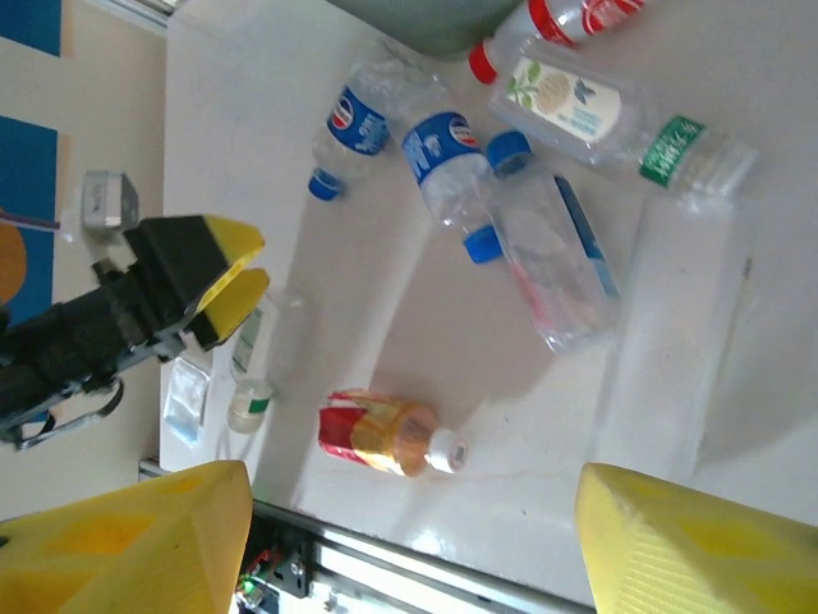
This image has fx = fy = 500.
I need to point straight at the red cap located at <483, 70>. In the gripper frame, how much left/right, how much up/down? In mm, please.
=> You'd move 55 millimetres right and 61 millimetres up.
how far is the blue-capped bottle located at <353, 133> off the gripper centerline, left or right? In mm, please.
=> 52 millimetres left, more or less.
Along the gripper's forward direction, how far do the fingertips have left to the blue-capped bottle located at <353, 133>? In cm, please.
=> That'd be 39.4 centimetres.
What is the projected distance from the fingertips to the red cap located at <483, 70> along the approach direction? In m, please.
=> Around 0.362 metres forward.
